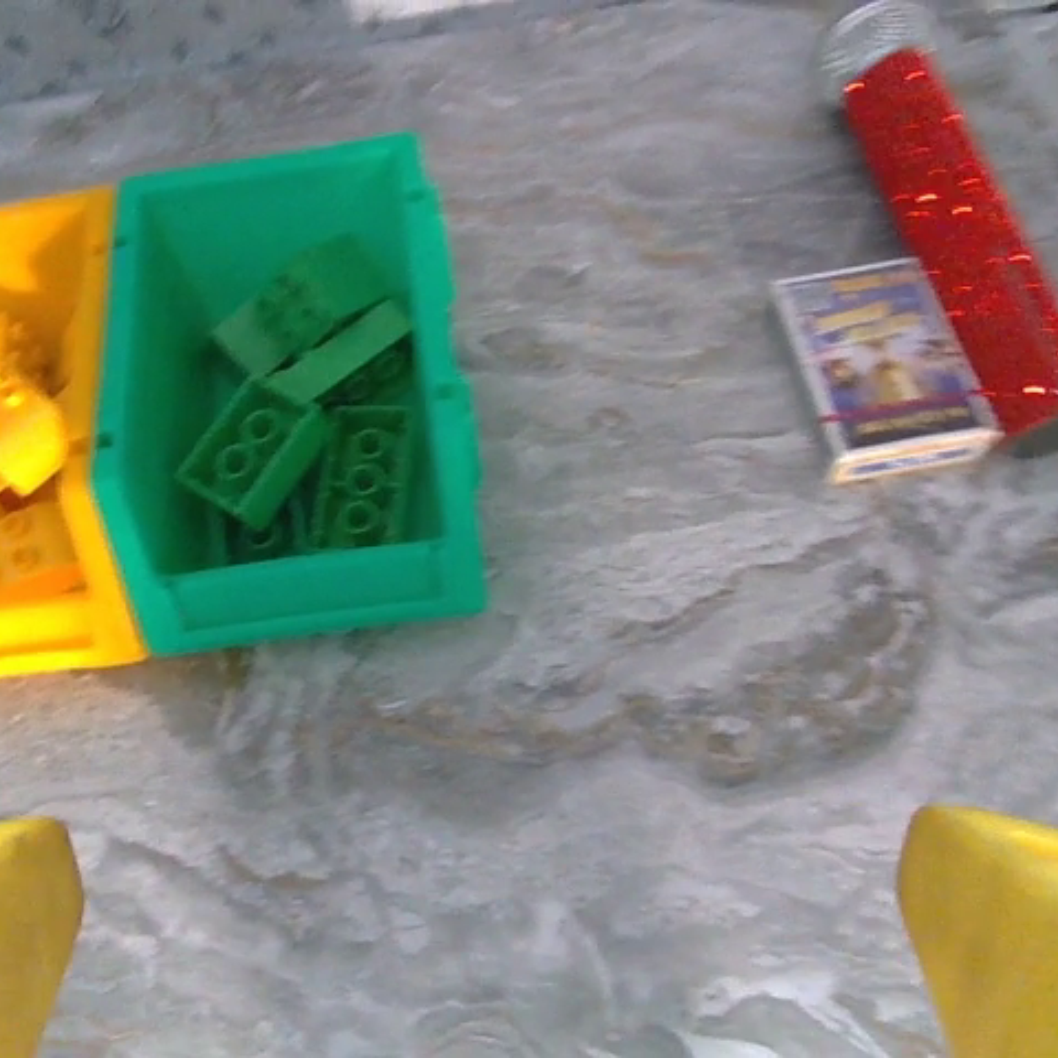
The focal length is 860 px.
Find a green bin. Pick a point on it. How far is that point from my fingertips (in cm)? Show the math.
Where the fingertips would meet: pixel (491, 856), depth ≈ 9.3 cm
Green bin: pixel (314, 596), depth ≈ 29.4 cm
Ahead = object depth - fingertip depth = 29.4 - 9.3 = 20.1 cm
Right of the fingertips ≈ -5.8 cm
Down from the fingertips ≈ -1.3 cm
Distance = √(ahead² + right² + down²) = √(20.1² + (-5.8)² + (-1.3)²) = 21.0 cm
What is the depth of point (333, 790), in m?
0.305
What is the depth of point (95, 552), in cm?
28.4
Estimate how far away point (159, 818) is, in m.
0.307
